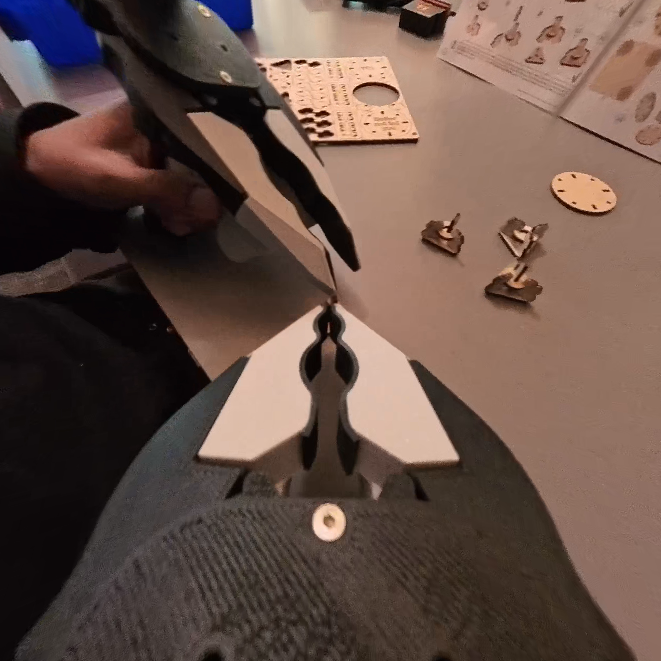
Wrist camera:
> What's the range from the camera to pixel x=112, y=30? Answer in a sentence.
Pixel x=112, y=30 sits 5 in from the camera.
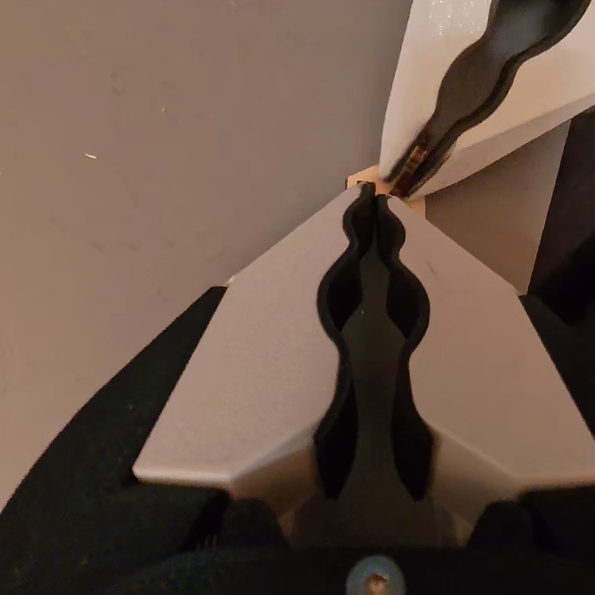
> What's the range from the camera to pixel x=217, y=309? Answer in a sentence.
Pixel x=217, y=309 sits 4 in from the camera.
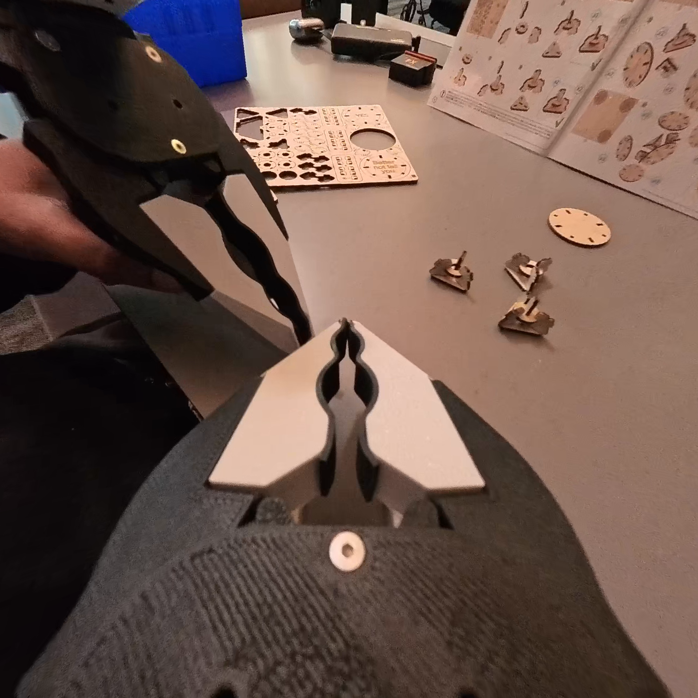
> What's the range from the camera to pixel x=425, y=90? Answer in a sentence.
Pixel x=425, y=90 sits 17 in from the camera.
